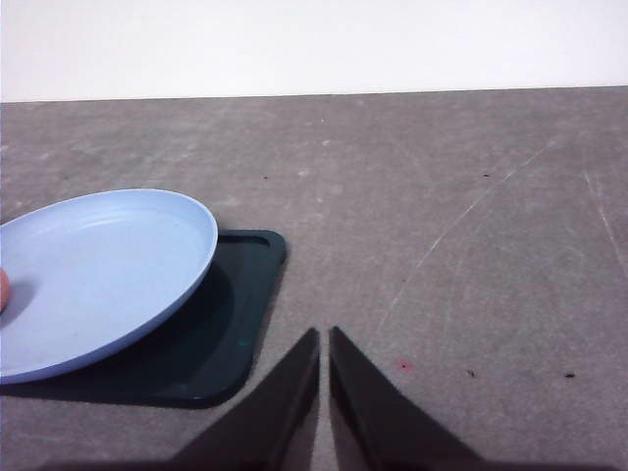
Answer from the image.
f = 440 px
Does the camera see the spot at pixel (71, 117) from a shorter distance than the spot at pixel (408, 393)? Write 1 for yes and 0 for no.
0

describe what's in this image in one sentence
A pale blue-white oval dish sits on a black tray at the left of a worn grey-brown surface, with part of a reddish-orange object at the left edge and dark gripper fingers at the bottom.

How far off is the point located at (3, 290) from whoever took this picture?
29.0 cm.

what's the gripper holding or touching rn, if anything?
Nothing that I can see.

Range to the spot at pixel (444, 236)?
36.1 cm.

